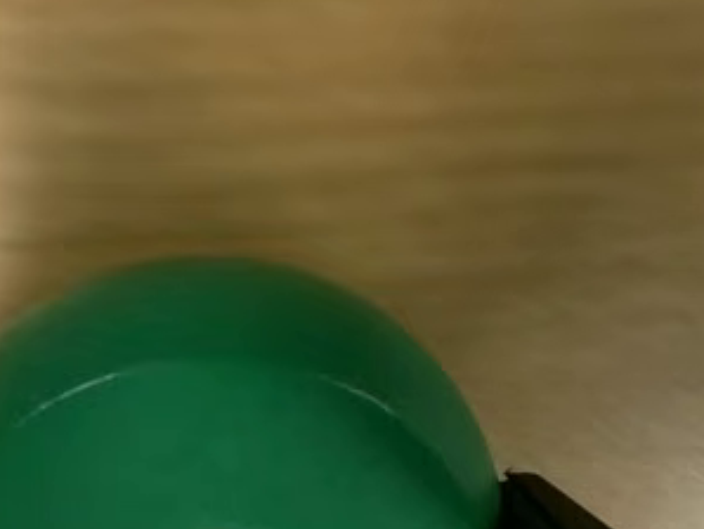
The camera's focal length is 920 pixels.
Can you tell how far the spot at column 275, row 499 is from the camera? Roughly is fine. approx. 0.08 meters
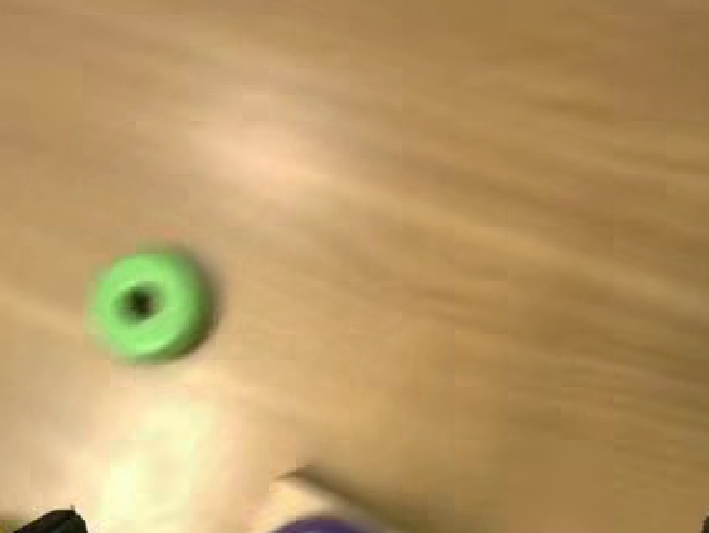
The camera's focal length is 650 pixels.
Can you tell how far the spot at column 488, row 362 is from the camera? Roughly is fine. approx. 0.30 meters
